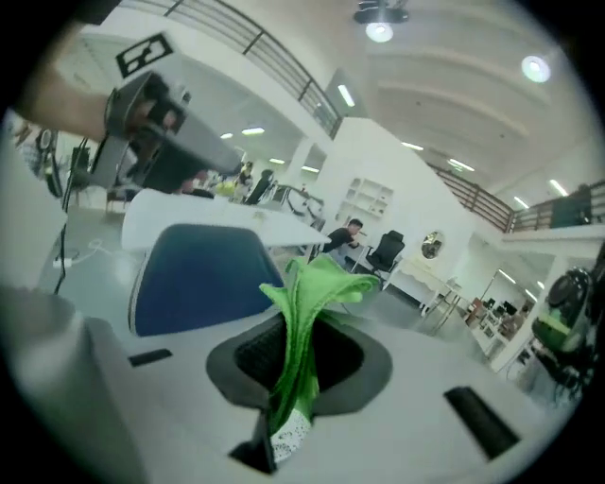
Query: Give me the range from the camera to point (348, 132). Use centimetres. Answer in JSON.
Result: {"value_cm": 255.9}
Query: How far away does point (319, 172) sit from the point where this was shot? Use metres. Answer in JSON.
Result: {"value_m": 2.851}
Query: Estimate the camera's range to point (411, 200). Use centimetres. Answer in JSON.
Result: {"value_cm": 209.6}
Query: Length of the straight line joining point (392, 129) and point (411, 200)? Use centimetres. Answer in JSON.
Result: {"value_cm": 208.7}
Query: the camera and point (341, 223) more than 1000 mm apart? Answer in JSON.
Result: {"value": true}
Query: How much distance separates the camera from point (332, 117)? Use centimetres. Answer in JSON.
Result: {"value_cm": 262.5}
